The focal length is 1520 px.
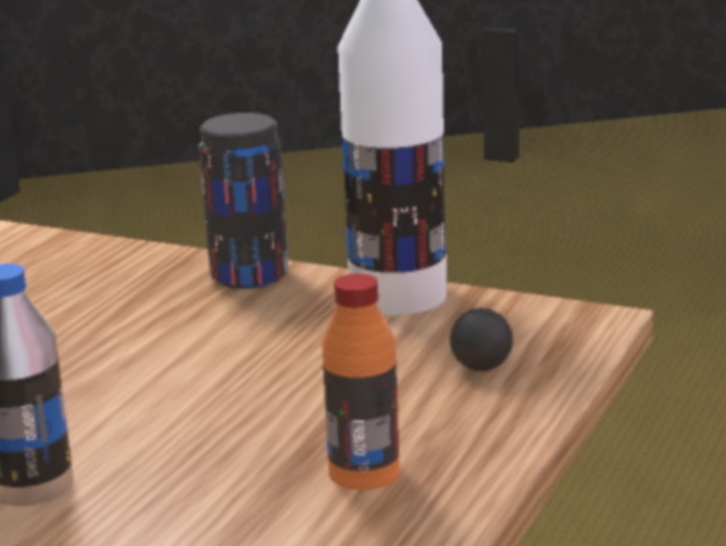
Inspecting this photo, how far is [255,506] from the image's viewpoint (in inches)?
41.28

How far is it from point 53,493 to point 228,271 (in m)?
0.382

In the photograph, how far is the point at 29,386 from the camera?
1.028 meters

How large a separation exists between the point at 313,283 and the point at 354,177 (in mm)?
145

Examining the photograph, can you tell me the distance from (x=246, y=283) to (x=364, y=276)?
378 mm

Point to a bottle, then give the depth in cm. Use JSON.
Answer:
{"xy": [394, 142], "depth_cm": 128.2}

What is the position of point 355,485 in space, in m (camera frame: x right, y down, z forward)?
(-0.005, 0.149, 1.063)

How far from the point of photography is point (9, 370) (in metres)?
1.020

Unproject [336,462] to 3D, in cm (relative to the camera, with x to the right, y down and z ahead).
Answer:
(-1.9, 13.3, 106.4)

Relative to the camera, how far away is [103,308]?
1.381 metres

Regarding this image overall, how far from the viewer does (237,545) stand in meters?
1.003

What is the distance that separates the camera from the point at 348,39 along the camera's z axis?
1275mm

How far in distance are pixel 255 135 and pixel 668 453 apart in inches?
60.64

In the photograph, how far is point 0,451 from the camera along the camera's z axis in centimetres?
104.5

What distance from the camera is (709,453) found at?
8.800 feet
